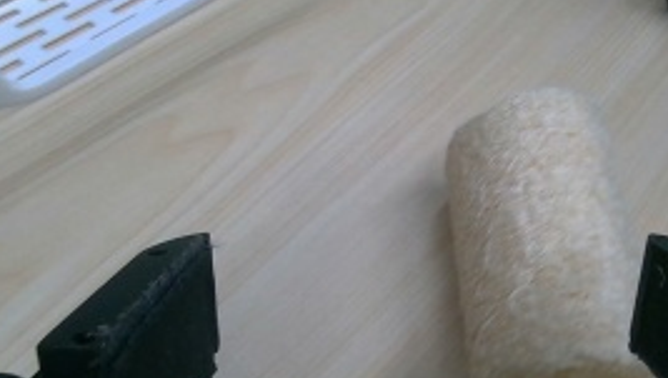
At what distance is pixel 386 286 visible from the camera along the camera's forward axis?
16.9 cm

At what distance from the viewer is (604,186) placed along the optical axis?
135 millimetres

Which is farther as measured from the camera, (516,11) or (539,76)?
(516,11)

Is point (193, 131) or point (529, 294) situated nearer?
point (529, 294)

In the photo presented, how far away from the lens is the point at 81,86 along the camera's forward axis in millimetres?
218

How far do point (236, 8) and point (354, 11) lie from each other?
0.169 ft

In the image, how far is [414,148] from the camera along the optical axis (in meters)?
0.20

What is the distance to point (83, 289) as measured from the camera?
168 millimetres

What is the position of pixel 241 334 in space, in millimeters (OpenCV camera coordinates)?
(-27, 43, 160)

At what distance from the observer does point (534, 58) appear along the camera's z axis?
0.768 feet

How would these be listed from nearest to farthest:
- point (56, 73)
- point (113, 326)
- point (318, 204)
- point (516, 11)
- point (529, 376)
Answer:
point (113, 326)
point (529, 376)
point (318, 204)
point (56, 73)
point (516, 11)

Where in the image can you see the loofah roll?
[534,241]

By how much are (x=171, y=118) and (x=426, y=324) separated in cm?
12.0

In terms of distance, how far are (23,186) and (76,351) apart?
14.7 centimetres

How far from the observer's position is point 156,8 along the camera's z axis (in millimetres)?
239

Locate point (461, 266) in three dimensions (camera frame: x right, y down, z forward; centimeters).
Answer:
(3.6, 2.2, 14.8)

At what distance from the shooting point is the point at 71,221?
18.2cm

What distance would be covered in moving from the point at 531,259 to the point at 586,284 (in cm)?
1.4
